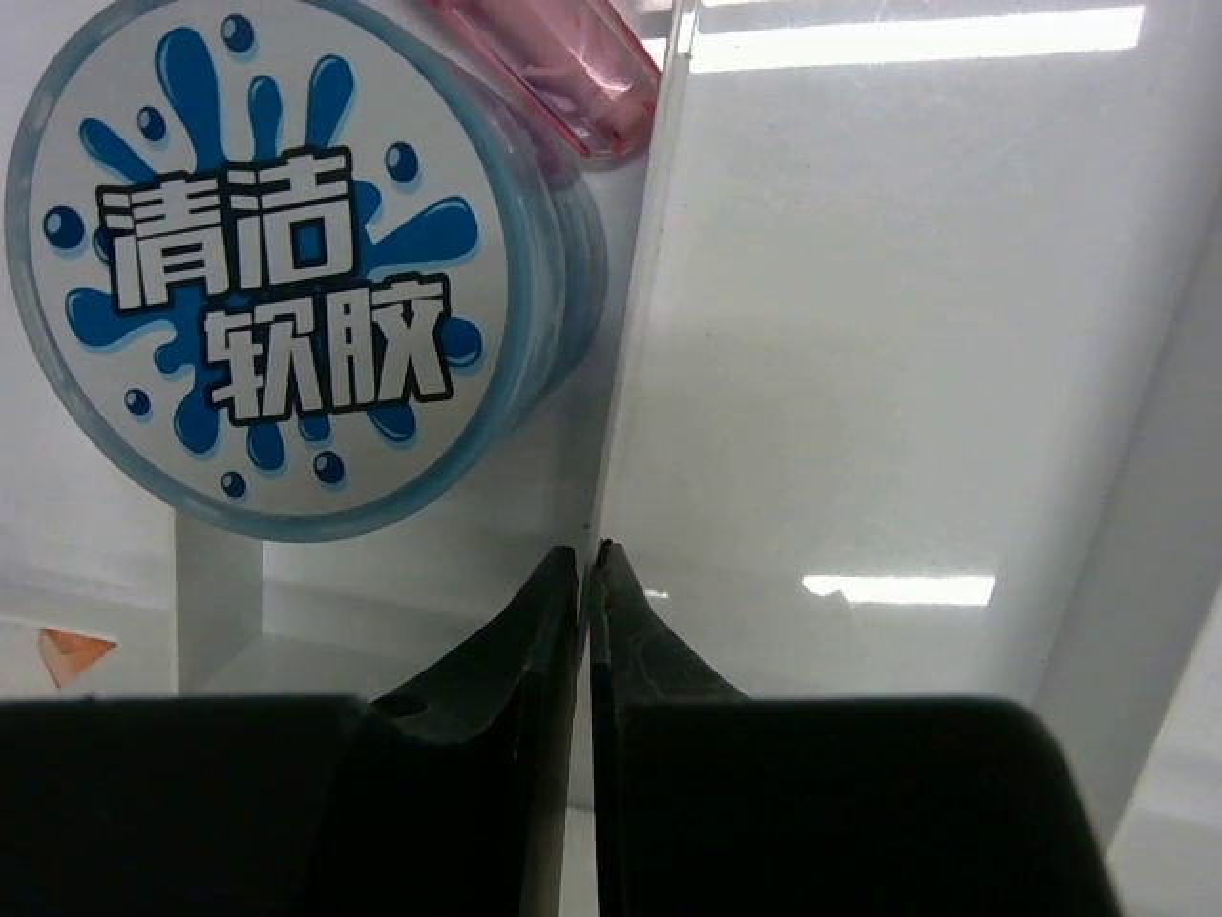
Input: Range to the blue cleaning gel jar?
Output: 8.7 centimeters
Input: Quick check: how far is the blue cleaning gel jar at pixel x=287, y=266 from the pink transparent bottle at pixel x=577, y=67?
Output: 7.7 centimeters
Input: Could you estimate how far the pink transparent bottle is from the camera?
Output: 13.7 centimeters
